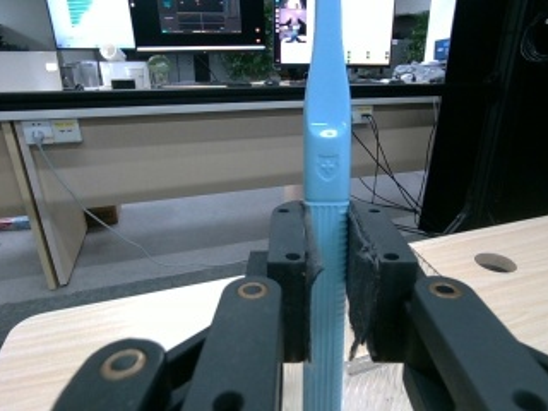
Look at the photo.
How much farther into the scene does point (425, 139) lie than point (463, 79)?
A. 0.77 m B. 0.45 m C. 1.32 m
B
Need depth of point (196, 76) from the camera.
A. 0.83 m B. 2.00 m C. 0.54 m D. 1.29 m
B
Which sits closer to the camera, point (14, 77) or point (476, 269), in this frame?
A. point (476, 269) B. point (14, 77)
A
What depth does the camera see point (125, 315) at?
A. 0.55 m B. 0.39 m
B
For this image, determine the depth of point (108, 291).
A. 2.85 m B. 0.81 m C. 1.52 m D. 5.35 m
C
